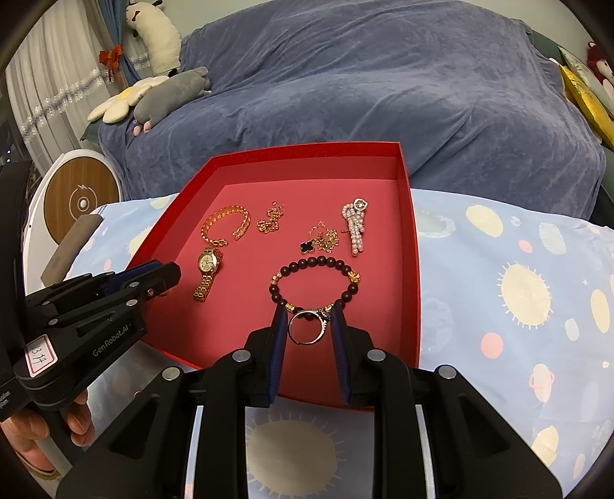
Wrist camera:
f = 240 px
Estimate the camera's range to pixel 150,75.
Answer: About 1060mm.
Give me the depth of pixel 341,435.
Answer: About 111mm.
camera to pixel 463,267 distance pls
Answer: About 170mm.
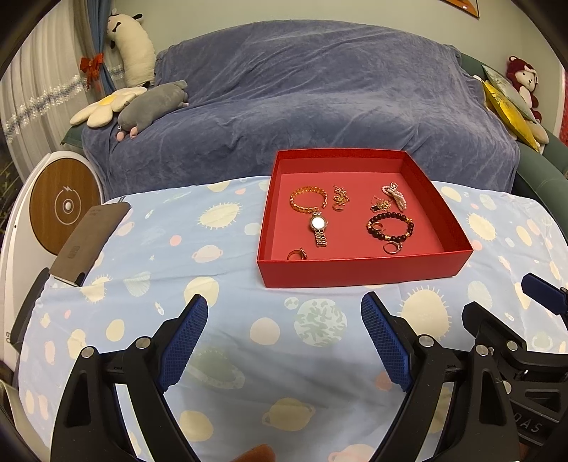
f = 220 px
Estimate the camera's range to pixel 404,264.
Answer: About 196mm.
Give me the depth of pixel 155,84.
Answer: About 1023mm.
camera to pixel 195,200 distance pls
Answer: About 357mm.
